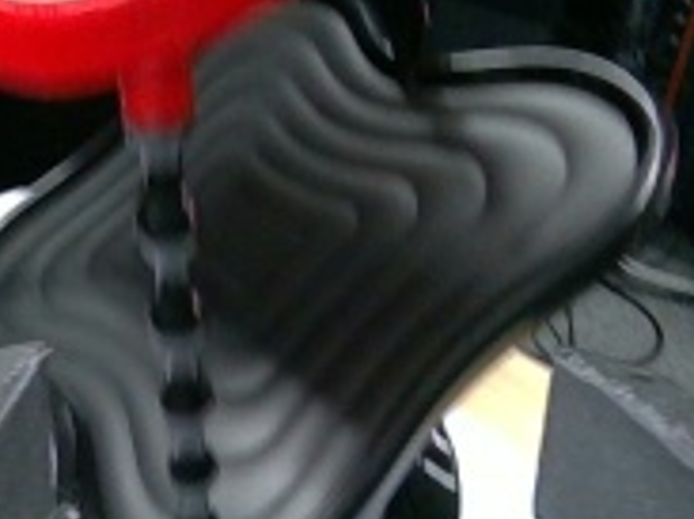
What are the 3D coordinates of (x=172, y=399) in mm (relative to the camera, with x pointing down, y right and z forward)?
(37, -46, 210)

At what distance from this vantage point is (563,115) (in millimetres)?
366

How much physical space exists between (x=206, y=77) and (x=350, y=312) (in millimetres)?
183

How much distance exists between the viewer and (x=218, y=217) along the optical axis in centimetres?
39.5

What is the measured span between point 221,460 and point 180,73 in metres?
0.192

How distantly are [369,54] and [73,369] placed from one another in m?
0.211

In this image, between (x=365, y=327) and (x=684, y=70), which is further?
(x=684, y=70)

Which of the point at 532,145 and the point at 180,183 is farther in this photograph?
the point at 532,145

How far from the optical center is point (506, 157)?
36.3 centimetres

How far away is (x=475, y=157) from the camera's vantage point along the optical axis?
0.369 metres

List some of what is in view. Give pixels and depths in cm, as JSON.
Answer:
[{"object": "rack", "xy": [305, 320], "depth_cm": 34.5}]

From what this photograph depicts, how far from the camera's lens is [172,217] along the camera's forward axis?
0.595 feet

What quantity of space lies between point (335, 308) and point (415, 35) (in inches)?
6.07

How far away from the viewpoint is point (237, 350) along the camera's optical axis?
34.6 cm

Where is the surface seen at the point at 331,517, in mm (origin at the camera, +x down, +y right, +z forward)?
(90, -6, 284)

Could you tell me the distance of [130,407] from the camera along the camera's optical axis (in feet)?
1.135

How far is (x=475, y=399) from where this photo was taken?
53.5 centimetres

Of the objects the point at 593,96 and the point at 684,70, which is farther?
the point at 684,70
